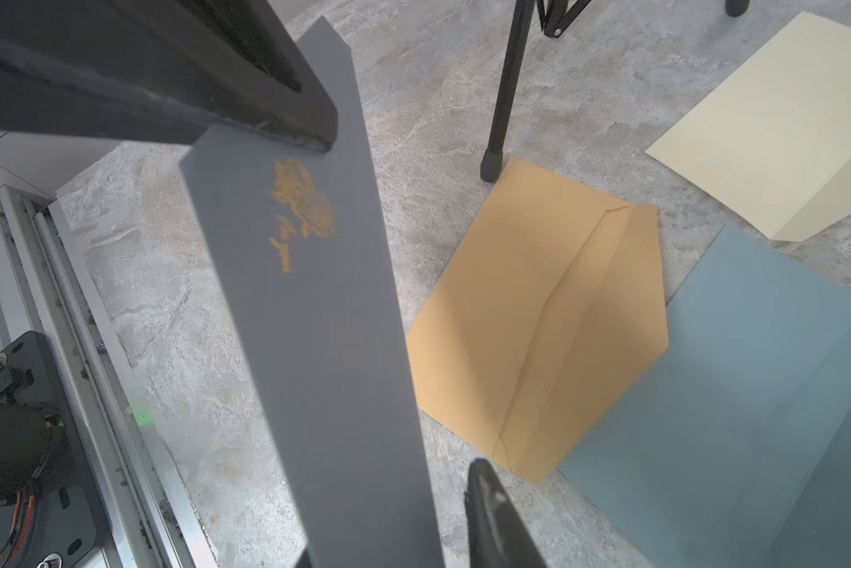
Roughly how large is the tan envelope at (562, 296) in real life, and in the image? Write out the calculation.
True size ≈ 22.0 cm
Endpoints: (473, 447), (620, 199)
Size in pixels = √((620 − 473)² + (447 − 199)²) = 288 px
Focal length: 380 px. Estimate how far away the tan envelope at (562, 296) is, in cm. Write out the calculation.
Depth = focal length × true size / size in pixels = 380 × 22.0 / 288 = 29.0 cm
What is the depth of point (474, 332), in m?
0.298
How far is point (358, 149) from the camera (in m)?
0.121
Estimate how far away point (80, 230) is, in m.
0.410
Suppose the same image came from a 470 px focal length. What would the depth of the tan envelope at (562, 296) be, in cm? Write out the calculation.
Depth = focal length × true size / size in pixels = 470 × 22.0 / 288 = 35.9 cm
